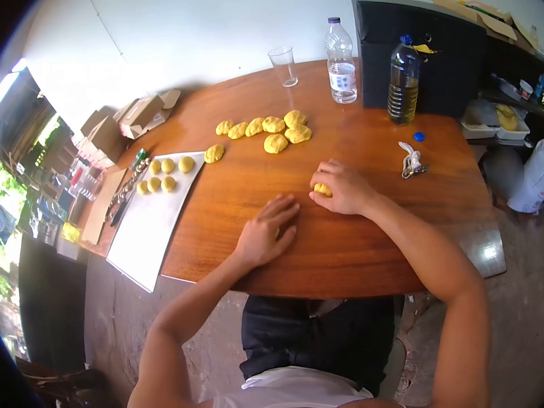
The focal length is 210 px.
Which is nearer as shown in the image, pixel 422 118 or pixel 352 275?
pixel 352 275

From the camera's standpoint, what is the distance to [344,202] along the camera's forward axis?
36.2cm

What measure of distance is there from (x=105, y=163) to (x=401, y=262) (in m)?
1.409

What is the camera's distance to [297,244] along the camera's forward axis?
0.387 metres

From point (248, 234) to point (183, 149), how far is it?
489mm

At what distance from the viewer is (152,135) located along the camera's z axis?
889 mm

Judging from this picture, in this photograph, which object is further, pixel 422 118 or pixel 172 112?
pixel 172 112

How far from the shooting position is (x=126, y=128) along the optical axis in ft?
2.610

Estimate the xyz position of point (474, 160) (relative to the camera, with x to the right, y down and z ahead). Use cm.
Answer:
(51.2, -11.2, 33.4)

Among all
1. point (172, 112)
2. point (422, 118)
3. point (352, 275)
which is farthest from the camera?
point (172, 112)

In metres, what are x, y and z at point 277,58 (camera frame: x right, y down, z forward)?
(0.005, -0.511, 0.607)

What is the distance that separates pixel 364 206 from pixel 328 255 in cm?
11.0

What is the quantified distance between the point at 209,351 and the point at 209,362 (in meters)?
0.081

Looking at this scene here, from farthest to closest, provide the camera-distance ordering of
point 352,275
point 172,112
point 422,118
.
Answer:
1. point 172,112
2. point 422,118
3. point 352,275

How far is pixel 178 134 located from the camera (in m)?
0.777

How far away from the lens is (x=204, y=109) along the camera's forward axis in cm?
79.5

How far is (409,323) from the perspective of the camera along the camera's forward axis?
728mm

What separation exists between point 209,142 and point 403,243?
625mm

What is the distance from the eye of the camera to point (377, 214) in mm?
330

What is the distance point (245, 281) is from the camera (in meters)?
0.391

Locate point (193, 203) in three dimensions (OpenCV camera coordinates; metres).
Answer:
(-0.213, -0.001, 0.543)

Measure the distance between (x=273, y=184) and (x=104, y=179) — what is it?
1.075 metres
